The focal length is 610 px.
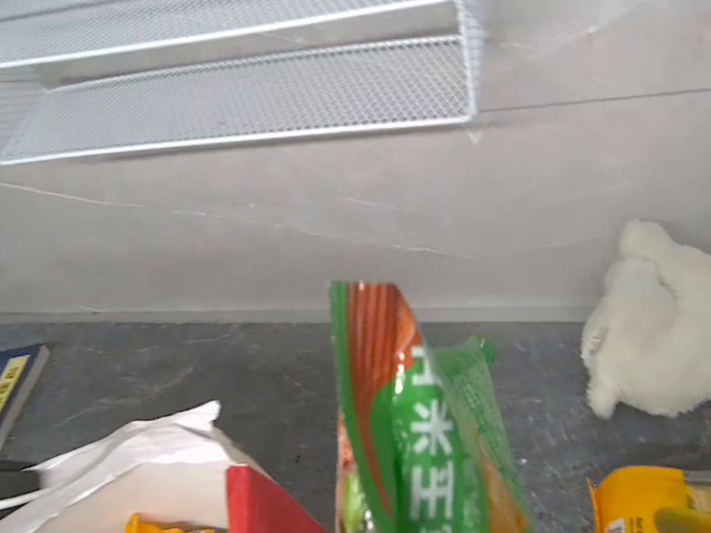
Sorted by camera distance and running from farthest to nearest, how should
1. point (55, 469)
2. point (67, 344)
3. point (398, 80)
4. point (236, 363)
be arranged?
point (67, 344) → point (236, 363) → point (398, 80) → point (55, 469)

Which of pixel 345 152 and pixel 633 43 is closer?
pixel 633 43

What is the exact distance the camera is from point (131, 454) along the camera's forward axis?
350 mm

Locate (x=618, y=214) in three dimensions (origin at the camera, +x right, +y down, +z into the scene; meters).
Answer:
(0.259, -0.046, 0.594)

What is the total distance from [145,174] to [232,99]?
21.2 centimetres

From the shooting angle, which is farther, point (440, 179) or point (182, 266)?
point (182, 266)

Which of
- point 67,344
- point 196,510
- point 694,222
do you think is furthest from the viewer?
point 67,344

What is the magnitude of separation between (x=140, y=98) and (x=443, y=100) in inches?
11.22

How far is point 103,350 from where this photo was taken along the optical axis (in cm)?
79.7

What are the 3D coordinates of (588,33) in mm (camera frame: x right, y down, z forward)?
(187, -173, 494)

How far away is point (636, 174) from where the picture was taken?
0.562 meters

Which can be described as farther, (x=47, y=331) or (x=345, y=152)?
(x=47, y=331)

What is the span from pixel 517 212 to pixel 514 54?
15.5 cm

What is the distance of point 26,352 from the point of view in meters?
0.807

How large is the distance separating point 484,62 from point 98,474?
0.415 metres

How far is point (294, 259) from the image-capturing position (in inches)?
28.82

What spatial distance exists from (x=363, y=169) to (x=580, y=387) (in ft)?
0.978

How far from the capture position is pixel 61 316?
0.886 m

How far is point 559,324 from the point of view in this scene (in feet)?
2.131

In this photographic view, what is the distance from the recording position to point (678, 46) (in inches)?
19.09

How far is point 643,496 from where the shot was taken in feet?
1.437

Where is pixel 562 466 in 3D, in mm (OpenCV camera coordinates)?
(189, 172, 538)

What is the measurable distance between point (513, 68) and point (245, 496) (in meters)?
0.394
